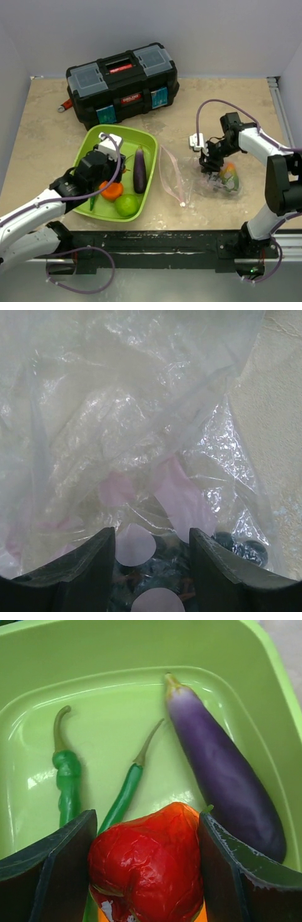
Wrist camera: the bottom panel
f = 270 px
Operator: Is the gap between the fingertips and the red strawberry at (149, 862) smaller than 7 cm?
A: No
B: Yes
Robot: B
